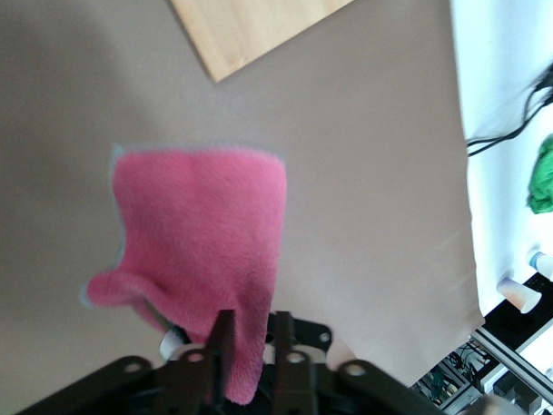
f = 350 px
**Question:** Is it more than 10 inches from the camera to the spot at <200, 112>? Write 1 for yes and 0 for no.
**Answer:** 1

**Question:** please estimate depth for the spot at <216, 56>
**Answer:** 15 inches

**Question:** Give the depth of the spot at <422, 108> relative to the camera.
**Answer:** 22 inches

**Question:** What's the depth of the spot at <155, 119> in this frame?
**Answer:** 15 inches

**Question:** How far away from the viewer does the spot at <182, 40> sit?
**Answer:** 14 inches

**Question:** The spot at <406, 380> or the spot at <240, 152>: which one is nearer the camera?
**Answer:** the spot at <240, 152>

